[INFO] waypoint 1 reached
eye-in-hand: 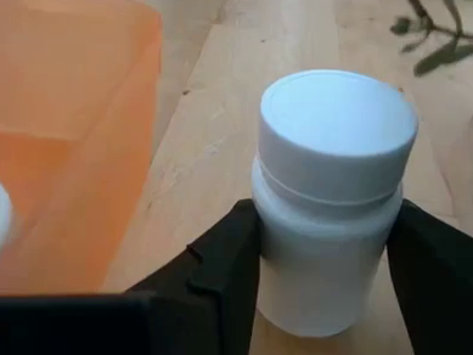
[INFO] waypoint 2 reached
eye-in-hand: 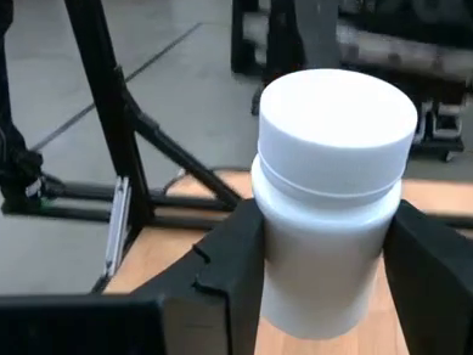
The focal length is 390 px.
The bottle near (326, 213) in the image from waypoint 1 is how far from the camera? The depth at the bottle near (326, 213) in the image from waypoint 1 is 8.6 centimetres.
